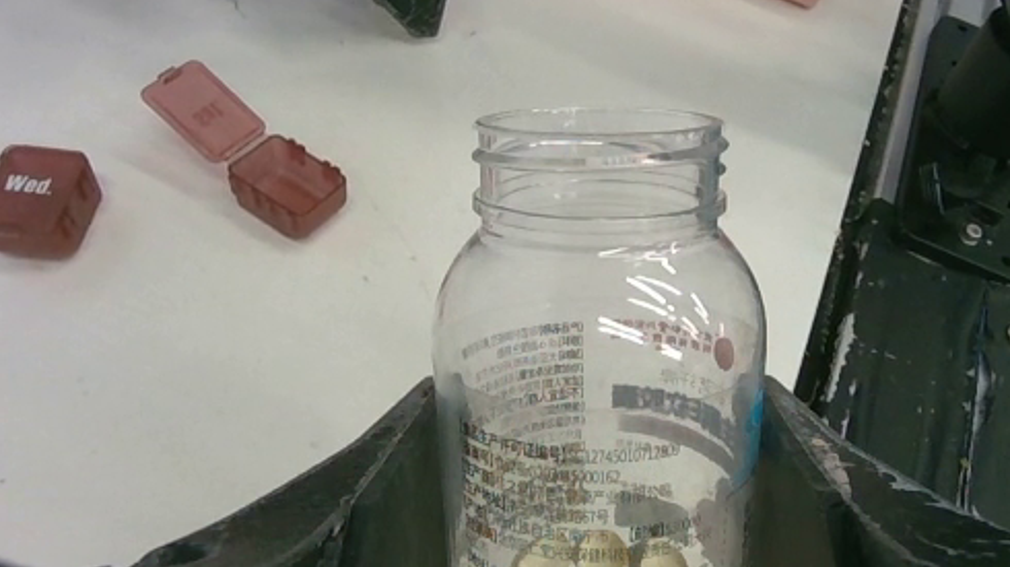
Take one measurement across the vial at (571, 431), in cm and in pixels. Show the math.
Actual size ~ 4.7 cm
Endpoints: (440, 431), (757, 431)
Size in the image = 757 - 440 = 317 px
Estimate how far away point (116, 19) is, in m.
0.363
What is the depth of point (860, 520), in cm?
8.3
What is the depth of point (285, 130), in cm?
34.5
